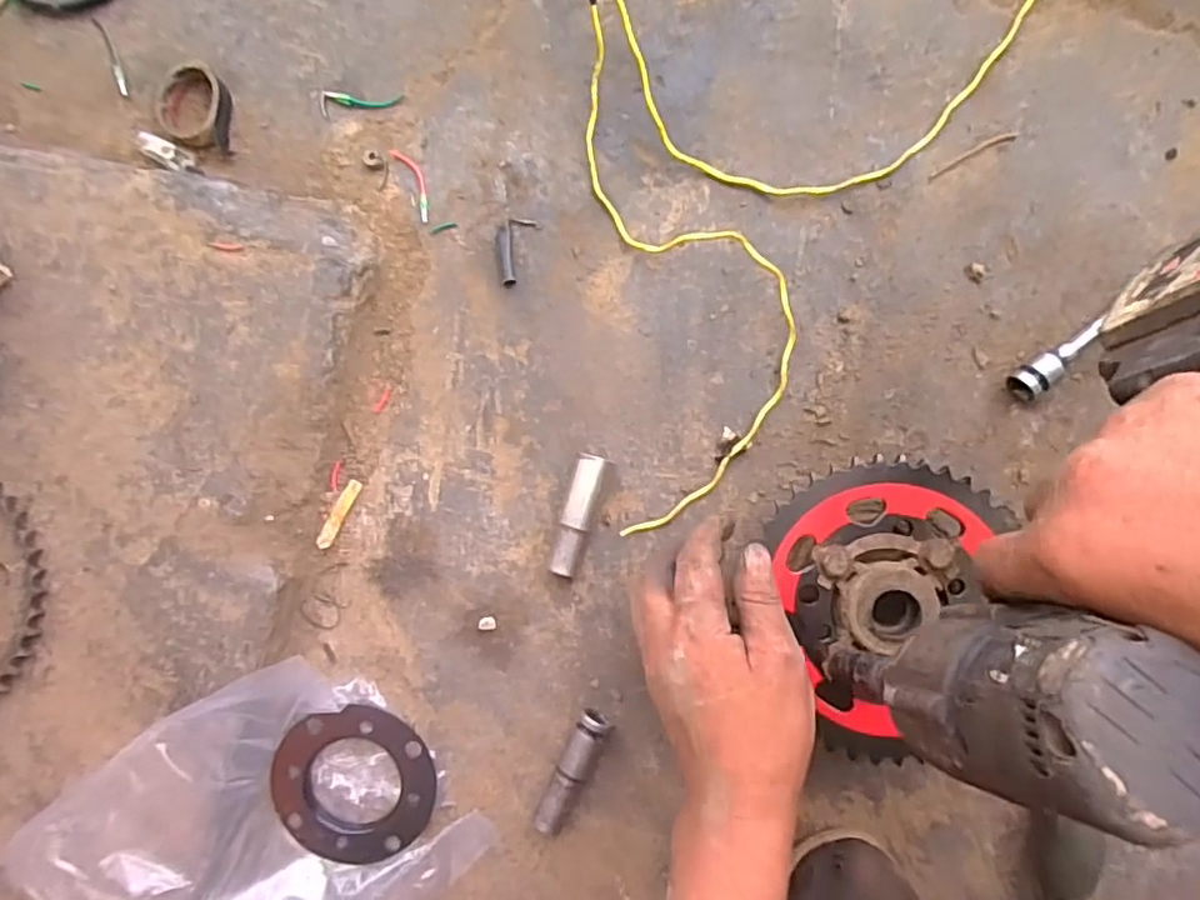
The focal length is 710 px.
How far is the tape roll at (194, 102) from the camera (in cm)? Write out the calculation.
Opposite edges: (193, 61), (194, 150)
True size ≈ 6.1 cm
Size in pixels = √((194 - 193)² + (150 - 61)²) = 89 px
Distance from the camera = focal length × true size / size in pixels = 710 × 6.1 / 89 = 48.7 cm
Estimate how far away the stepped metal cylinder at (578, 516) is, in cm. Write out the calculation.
Opposite edges: (594, 454), (558, 576)
True size ≈ 8.1 cm
Size in pixels = √((594 - 558)² + (576 - 454)²) = 127 px
Distance from the camera = focal length × true size / size in pixels = 710 × 8.1 / 127 = 45.3 cm
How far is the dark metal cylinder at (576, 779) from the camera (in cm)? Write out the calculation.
Opposite edges: (600, 713), (544, 835)
True size ≈ 8.4 cm
Size in pixels = √((600 - 544)² + (835 - 713)²) = 134 px
Distance from the camera = focal length × true size / size in pixels = 710 × 8.4 / 134 = 44.5 cm
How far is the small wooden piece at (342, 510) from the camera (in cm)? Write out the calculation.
Opposite edges: (356, 480), (319, 549)
True size ≈ 5.1 cm
Size in pixels = √((356 - 319)² + (549 - 480)²) = 78 px
Distance from the camera = focal length × true size / size in pixels = 710 × 5.1 / 78 = 46.4 cm
